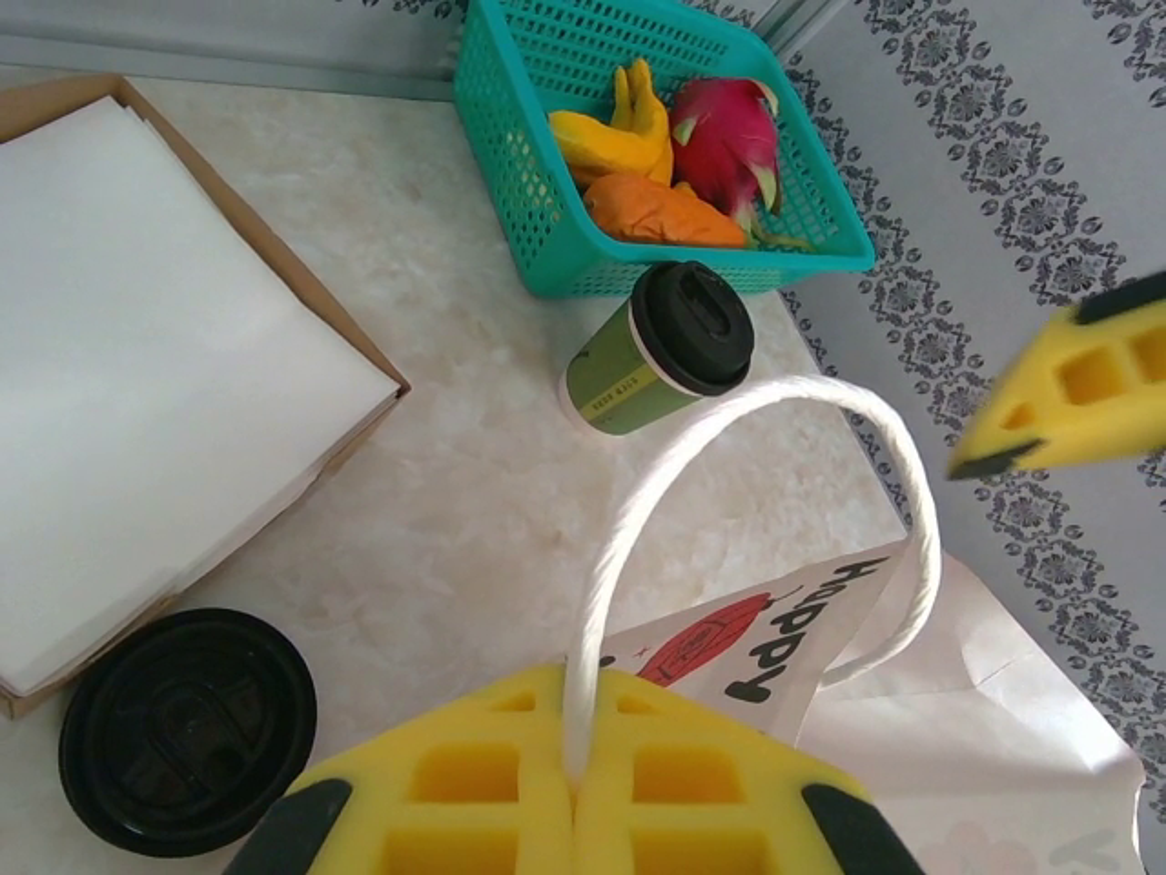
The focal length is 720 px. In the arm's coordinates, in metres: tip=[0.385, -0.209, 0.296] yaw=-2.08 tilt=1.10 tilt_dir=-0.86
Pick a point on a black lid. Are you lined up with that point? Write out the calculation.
Black lid: at (188, 730)
Spot straight below the gripper: (204, 805)
Error right in the picture ~ -0.012 m
Error up in the picture ~ 0.028 m
Picture right, in the arm's axes = (cos(yaw), sin(yaw)) = (cos(-2.08), sin(-2.08)) = (-0.487, -0.873)
Picture up, in the arm's axes = (-sin(yaw), cos(yaw)) = (0.873, -0.487)
Move = error right * picture right + error up * picture up = -0.012 * (-0.487, -0.873) + 0.028 * (0.873, -0.487) = (0.030, -0.003) m
New position = tip + move = (0.385, -0.209) + (0.030, -0.003) = (0.415, -0.212) m
Length of the move = sqrt(0.030**2 + (-0.003)**2) = 0.030 m
Lined up (within 0.02 m)? 0.030 >= 0.02, so no
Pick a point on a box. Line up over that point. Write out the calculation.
Box: at (30, 108)
Spot straight below the gripper: (204, 805)
Error right in the picture ~ -0.149 m
Error up in the picture ~ 0.275 m
Picture right, in the arm's axes = (cos(yaw), sin(yaw)) = (cos(-2.08), sin(-2.08)) = (-0.487, -0.873)
Picture up, in the arm's axes = (-sin(yaw), cos(yaw)) = (0.873, -0.487)
Move = error right * picture right + error up * picture up = -0.149 * (-0.487, -0.873) + 0.275 * (0.873, -0.487) = (0.313, -0.004) m
New position = tip + move = (0.385, -0.209) + (0.313, -0.004) = (0.698, -0.213) m
Length of the move = sqrt(0.313**2 + (-0.004)**2) = 0.313 m
Lined up before moving (within 0.02 m)? 0.313 >= 0.02, so no
